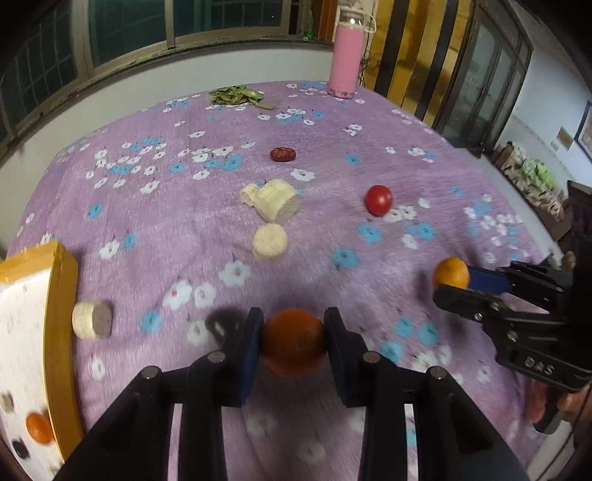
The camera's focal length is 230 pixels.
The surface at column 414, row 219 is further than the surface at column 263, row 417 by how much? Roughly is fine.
The surface at column 414, row 219 sits 10 cm further back.
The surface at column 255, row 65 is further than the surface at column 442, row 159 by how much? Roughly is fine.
The surface at column 255, row 65 sits 52 cm further back.
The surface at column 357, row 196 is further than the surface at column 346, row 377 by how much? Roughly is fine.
The surface at column 357, row 196 sits 16 cm further back.
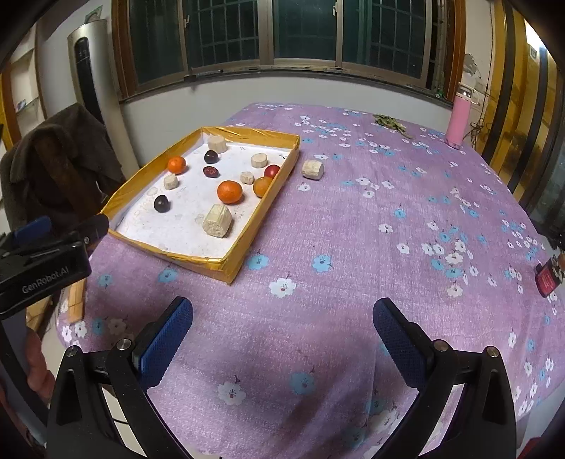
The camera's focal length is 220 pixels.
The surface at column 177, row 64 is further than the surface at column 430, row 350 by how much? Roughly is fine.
The surface at column 177, row 64 sits 109 cm further back.
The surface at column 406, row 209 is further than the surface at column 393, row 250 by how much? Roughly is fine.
The surface at column 406, row 209 sits 5 cm further back.
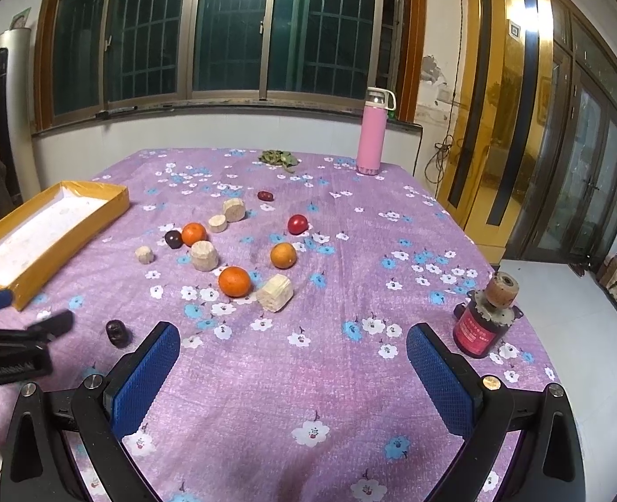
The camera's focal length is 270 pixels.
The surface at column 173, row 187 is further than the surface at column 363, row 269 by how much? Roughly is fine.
The surface at column 173, row 187 sits 17 cm further back.
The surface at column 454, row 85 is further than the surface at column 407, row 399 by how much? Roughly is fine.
The surface at column 454, row 85 sits 97 cm further back.
